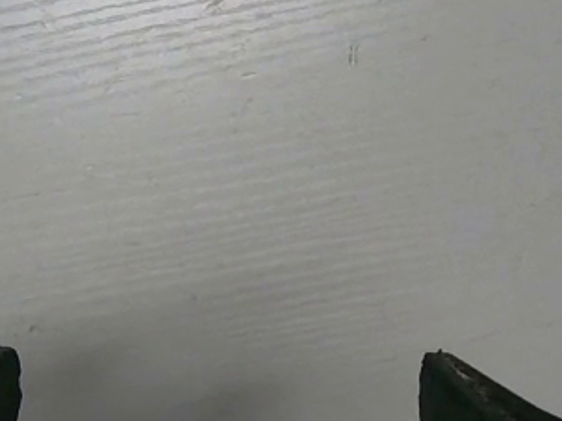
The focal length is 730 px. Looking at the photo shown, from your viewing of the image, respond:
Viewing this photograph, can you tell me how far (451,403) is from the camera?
0.406 ft

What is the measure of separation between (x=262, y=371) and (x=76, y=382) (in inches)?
2.59

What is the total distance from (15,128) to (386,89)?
125 mm

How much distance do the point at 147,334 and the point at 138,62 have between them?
9.2 cm

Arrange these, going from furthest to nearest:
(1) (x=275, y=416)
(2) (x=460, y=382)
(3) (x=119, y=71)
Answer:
(1) (x=275, y=416) → (3) (x=119, y=71) → (2) (x=460, y=382)

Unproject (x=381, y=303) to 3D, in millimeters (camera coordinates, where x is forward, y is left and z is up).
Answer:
(265, -36, -34)

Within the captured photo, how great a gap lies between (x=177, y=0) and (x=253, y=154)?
0.055 meters

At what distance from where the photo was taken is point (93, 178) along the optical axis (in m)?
0.242

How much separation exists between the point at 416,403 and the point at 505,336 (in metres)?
0.042

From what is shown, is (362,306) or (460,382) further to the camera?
(362,306)

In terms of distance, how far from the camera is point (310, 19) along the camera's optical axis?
25.1 cm

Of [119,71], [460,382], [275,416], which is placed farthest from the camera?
[275,416]

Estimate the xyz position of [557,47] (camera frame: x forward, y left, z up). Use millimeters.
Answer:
(267, -97, 57)

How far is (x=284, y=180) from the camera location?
0.254m

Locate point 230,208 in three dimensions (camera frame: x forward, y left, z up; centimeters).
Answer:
(25.2, 1.7, 0.0)

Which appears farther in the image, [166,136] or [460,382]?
[166,136]

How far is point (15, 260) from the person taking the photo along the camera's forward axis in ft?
0.787

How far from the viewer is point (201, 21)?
244 mm

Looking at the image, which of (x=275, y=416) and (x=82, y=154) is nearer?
(x=82, y=154)

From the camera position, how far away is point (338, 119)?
0.839 ft

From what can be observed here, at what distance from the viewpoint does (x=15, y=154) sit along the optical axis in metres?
0.237

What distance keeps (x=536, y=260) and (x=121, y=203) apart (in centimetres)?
15.3

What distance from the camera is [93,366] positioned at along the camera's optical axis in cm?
24.8
